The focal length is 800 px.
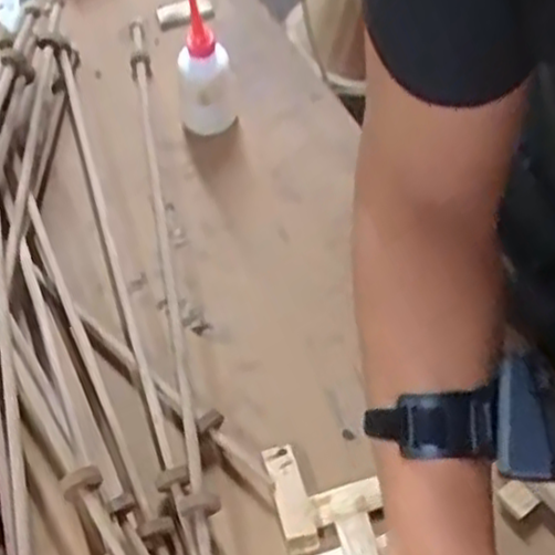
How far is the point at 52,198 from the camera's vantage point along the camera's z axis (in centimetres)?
81.0

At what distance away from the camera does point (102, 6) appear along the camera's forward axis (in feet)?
3.047

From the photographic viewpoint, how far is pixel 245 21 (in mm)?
945

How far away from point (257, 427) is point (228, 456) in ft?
0.122

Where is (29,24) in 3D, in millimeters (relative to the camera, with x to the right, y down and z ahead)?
(-246, -250, 802)

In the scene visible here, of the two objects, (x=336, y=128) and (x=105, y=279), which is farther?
(x=336, y=128)

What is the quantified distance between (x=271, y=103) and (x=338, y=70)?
19.28 inches

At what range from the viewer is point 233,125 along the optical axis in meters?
0.875

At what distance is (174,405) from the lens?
72.2 centimetres

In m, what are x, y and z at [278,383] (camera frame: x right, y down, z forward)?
(0.000, 0.097, 0.737)

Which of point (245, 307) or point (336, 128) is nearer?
point (245, 307)

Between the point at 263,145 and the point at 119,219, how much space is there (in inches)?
7.15

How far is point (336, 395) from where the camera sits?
72.9 centimetres

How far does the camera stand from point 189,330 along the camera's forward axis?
0.760 m

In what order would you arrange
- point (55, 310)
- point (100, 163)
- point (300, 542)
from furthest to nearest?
1. point (100, 163)
2. point (55, 310)
3. point (300, 542)

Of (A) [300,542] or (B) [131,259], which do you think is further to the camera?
(B) [131,259]

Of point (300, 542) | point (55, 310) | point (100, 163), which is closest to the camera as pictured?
point (300, 542)

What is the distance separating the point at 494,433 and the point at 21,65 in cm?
58.6

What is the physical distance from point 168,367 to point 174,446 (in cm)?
8.4

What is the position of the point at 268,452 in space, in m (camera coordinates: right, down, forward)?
(-0.008, 0.153, 0.692)

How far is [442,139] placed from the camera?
404mm

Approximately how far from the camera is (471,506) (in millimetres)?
438

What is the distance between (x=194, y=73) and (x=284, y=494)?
0.417m
